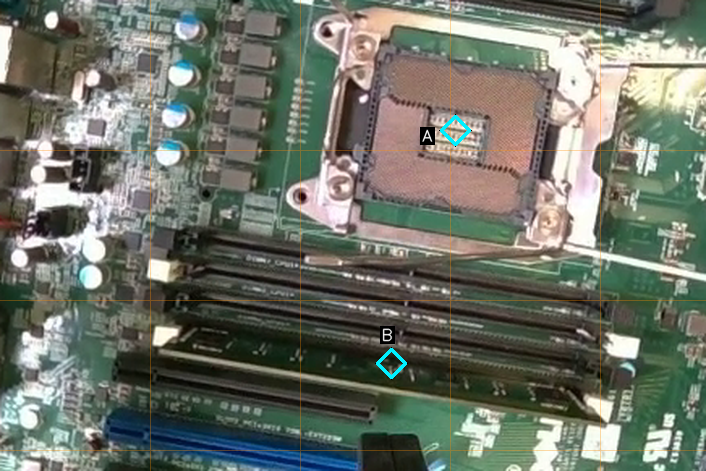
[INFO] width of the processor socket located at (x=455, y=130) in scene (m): 0.057
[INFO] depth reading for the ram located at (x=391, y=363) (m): 0.210
